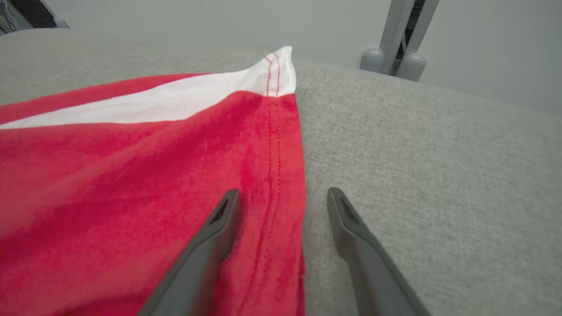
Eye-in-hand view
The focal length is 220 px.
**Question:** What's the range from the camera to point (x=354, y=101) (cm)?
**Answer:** 14.4 centimeters

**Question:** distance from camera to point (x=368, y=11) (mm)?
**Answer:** 348 millimeters

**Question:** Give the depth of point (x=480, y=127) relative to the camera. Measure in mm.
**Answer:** 122 millimeters

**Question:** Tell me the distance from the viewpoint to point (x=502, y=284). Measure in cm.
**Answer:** 7.4 centimeters

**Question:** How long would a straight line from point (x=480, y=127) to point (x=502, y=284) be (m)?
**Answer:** 0.091 meters

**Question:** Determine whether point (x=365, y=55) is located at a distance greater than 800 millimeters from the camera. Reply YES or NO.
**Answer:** NO

